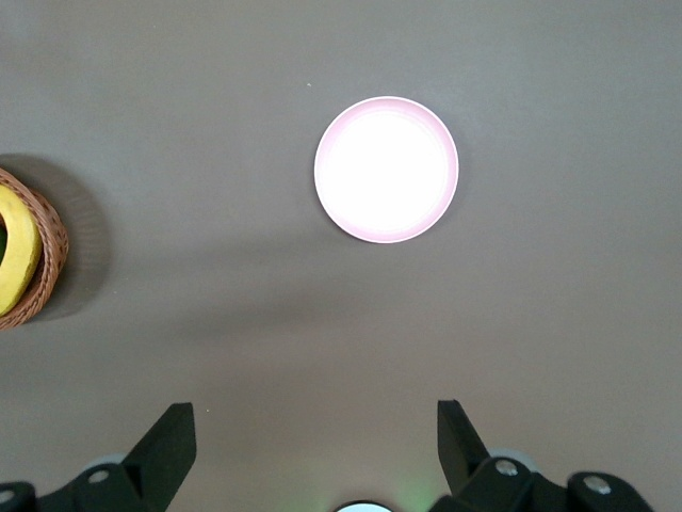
The estimated width of the pink plate is one hundred ninety-nine millimetres.
Along the camera's viewing axis, the pink plate is five hundred seventy-five millimetres out.
